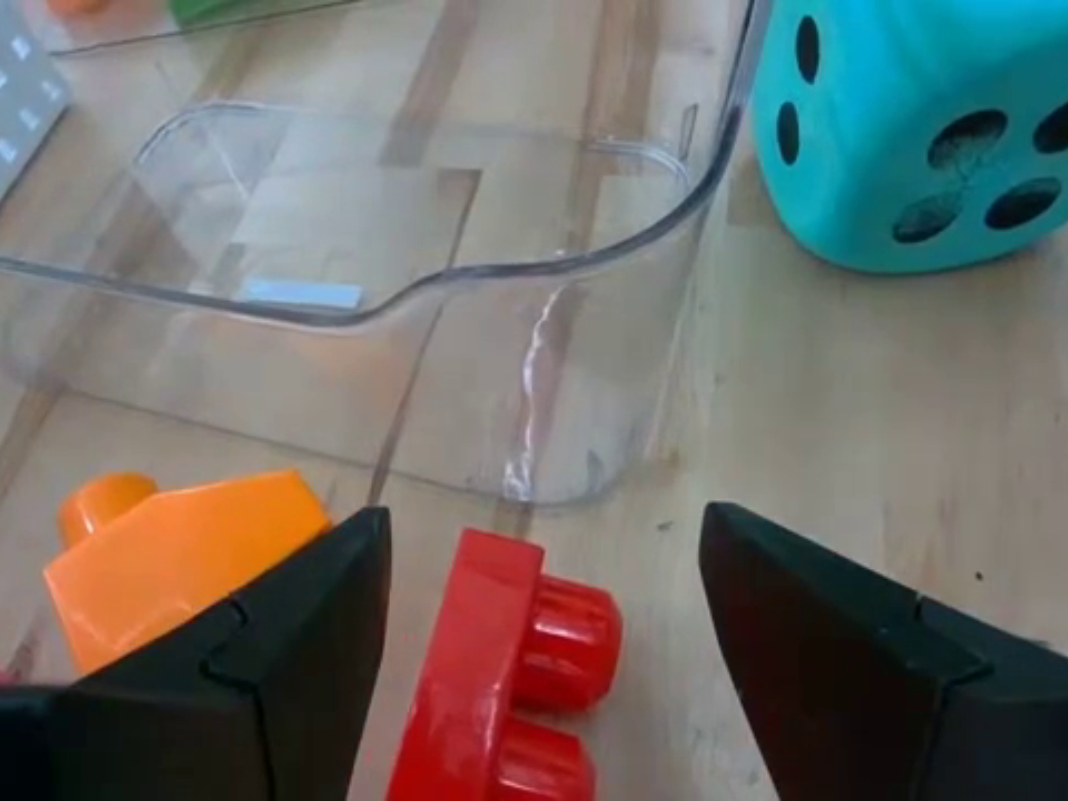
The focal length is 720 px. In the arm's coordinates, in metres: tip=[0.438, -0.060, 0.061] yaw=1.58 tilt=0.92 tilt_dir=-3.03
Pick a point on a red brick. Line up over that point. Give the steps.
Red brick: pixel (512, 666)
Where the gripper would land: (563, 624)
Gap right in the picture ~ -0.010 m
Gap up in the picture ~ -0.010 m
Picture right, in the arm's axes = (cos(yaw), sin(yaw)) = (cos(1.58), sin(1.58)) = (-0.009, 1.000)
Picture up, in the arm's axes = (-sin(yaw), cos(yaw)) = (-1.000, -0.009)
Move = gap right * picture right + gap up * picture up = -0.010 * (-0.009, 1.000) + (-0.010) * (-1.000, -0.009) = (0.010, -0.010) m
Goal = tip + move = (0.438, -0.060) + (0.010, -0.010) = (0.448, -0.070) m
Distance to move = sqrt(0.010**2 + (-0.010)**2) = 0.014 m
Lined up to begin with (within 0.02 m)? 0.014 < 0.02, so yes
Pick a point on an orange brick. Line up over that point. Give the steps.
Orange brick: pixel (190, 546)
Where the gripper would land: (563, 624)
Gap right in the picture ~ -0.087 m
Gap up in the picture ~ 0.021 m
Picture right, in the arm's axes = (cos(yaw), sin(yaw)) = (cos(1.58), sin(1.58)) = (-0.009, 1.000)
Picture up, in the arm's axes = (-sin(yaw), cos(yaw)) = (-1.000, -0.009)
Move = gap right * picture right + gap up * picture up = -0.087 * (-0.009, 1.000) + 0.021 * (-1.000, -0.009) = (-0.020, -0.087) m
Goal = tip + move = (0.438, -0.060) + (-0.020, -0.087) = (0.418, -0.147) m
Distance to move = sqrt((-0.020)**2 + (-0.087)**2) = 0.089 m
Lined up to begin with (within 0.02 m)? 0.089 >= 0.02, so no
